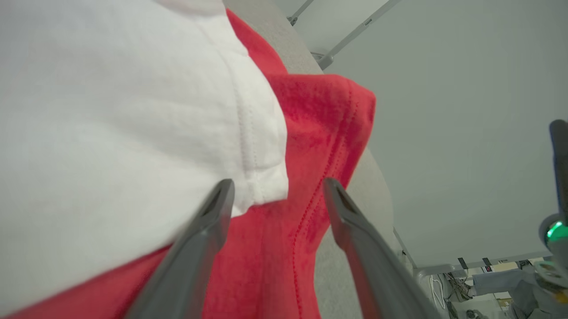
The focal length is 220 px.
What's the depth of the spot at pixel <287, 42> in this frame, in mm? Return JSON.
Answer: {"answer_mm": 314}
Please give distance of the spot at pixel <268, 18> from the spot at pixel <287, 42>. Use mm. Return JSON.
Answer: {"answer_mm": 40}
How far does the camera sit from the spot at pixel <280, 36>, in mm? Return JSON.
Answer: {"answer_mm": 299}
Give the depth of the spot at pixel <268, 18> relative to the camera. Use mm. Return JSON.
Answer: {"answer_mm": 296}
